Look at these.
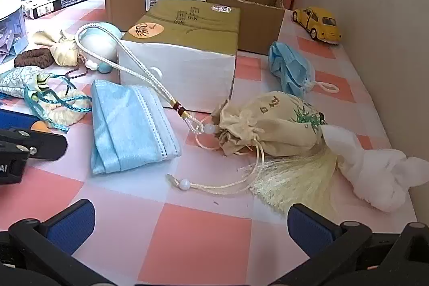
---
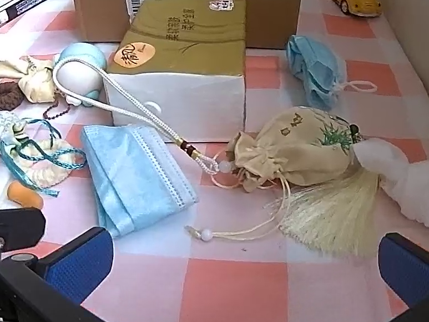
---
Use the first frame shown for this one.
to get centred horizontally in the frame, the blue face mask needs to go right.
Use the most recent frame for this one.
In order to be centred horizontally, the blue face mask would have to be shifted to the right.
